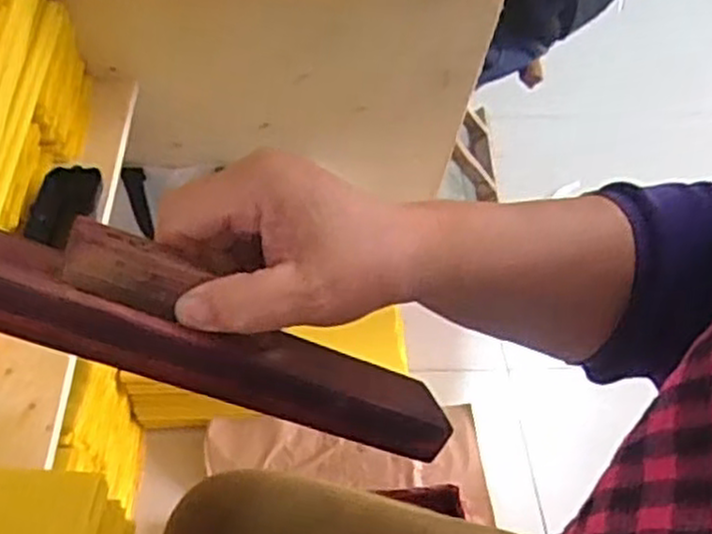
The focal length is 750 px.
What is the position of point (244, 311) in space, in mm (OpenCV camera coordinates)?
(-42, 17, 275)

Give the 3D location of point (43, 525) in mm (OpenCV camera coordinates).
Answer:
(-174, 143, 388)

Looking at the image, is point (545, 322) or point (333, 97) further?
point (333, 97)

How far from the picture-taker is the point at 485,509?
0.926m

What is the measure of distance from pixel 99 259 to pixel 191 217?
0.038m

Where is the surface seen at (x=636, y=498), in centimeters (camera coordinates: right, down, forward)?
(8.7, 7.4, 23.7)

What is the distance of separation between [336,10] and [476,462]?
1.855 ft

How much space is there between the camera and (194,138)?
0.947 meters

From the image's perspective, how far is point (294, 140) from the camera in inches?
37.62

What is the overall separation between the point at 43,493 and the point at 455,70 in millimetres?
639

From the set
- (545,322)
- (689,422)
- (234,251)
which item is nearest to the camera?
(689,422)

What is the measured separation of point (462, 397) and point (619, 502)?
78.2 cm

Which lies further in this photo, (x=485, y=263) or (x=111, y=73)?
(x=111, y=73)

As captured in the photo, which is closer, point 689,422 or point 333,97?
point 689,422

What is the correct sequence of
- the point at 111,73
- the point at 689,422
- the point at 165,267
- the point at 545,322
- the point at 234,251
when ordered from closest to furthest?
the point at 689,422
the point at 165,267
the point at 234,251
the point at 545,322
the point at 111,73

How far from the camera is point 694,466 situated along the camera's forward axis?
0.228 m

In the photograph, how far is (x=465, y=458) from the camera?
94.9 centimetres

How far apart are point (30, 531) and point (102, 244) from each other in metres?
0.209

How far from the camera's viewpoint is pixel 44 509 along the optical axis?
398 mm

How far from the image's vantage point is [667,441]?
0.782ft

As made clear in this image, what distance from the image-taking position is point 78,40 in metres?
0.790

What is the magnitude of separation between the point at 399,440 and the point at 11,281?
17.1 cm

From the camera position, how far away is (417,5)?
0.774 metres
